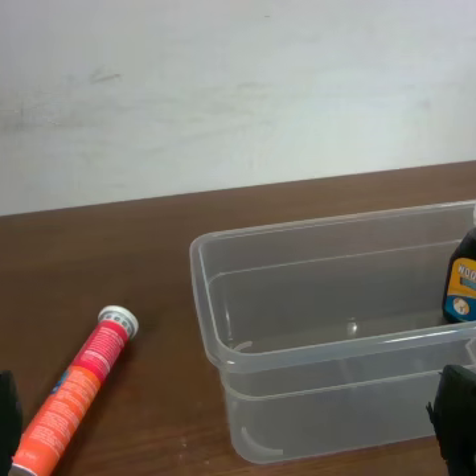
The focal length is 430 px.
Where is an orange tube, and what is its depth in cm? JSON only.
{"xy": [46, 436], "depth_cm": 25.9}
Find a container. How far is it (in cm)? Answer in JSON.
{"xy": [333, 311], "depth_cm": 36.2}
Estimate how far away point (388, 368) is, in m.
0.228
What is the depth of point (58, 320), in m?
0.396
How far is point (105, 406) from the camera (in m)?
0.307
